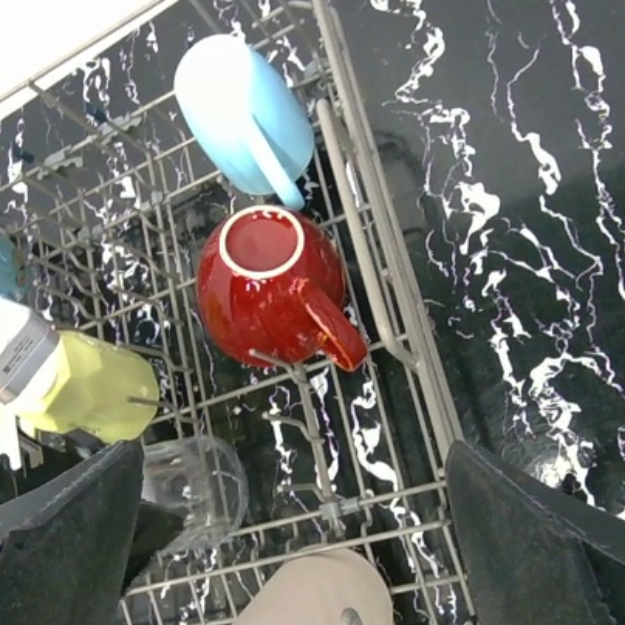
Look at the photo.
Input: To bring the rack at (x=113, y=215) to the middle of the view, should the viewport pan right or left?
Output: left
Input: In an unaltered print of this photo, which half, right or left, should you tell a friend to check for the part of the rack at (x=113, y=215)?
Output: left
